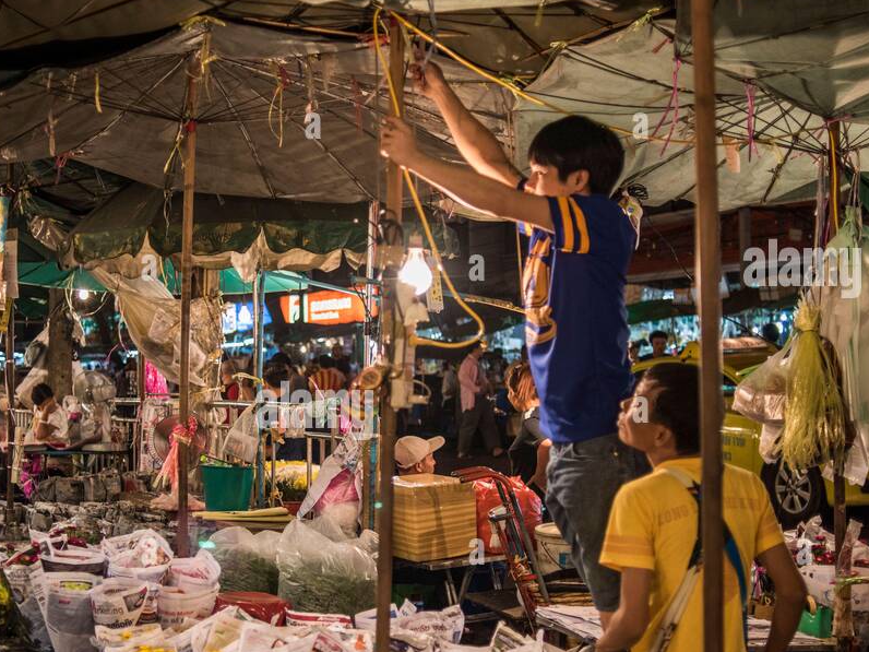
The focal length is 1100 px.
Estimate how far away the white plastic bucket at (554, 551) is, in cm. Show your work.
Endpoints: (545, 522), (558, 571)
True span ≈ 32.7 cm
Span in the image = √((558 - 545)² + (571 - 522)²) = 51 px
Distance from the camera = focal length × true span / span in the image = 1100 × 32.7 / 51 = 705.3 cm
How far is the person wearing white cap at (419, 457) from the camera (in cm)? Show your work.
Endpoints: (394, 446), (442, 446)
True span ≈ 34.3 cm
Span in the image = 442 - 394 = 48 px
Distance from the camera = focal length × true span / span in the image = 1100 × 34.3 / 48 = 786.0 cm
